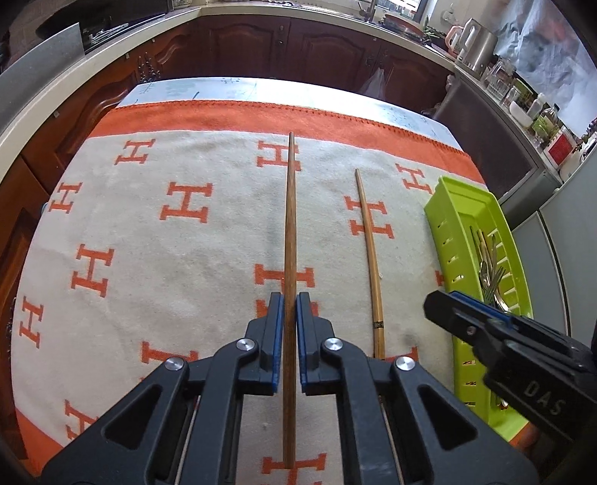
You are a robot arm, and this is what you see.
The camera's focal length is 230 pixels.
Q: What depth would a depth sensor at the camera report for the dark chopstick at column 290, row 240?
A: 14.8 cm
Q: How far is the spot at pixel column 351, row 240 from me, looking through this camera?
A: 20.6 cm
Q: Which is the more faraway one, the spot at pixel column 125, row 91 or the spot at pixel column 316, row 53?
A: the spot at pixel column 316, row 53
Q: What is the distance between the camera and the spot at pixel column 407, row 354?
A: 16.5 cm
Q: What is the direct line distance between the spot at pixel column 125, row 91 and the spot at pixel column 424, row 166?
A: 63.0 cm
Q: Estimate how far from the lens the spot at pixel column 424, row 166 is.
A: 29.0 cm
Q: What's the distance from my viewpoint to the spot at pixel column 357, row 54?
A: 68.1 cm
